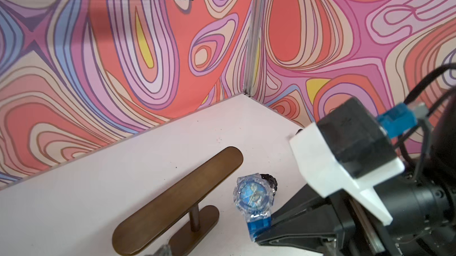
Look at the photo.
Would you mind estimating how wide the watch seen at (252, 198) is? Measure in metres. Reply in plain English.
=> The breadth of the watch seen at (252, 198) is about 0.035m.
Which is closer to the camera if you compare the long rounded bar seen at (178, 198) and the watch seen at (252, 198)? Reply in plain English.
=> Comparing the long rounded bar seen at (178, 198) and the watch seen at (252, 198), the smaller distance from the camera belongs to the watch.
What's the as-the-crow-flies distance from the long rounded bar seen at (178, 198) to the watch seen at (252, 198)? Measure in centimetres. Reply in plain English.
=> The actual distance between the long rounded bar seen at (178, 198) and the watch seen at (252, 198) is close to 16.6cm.
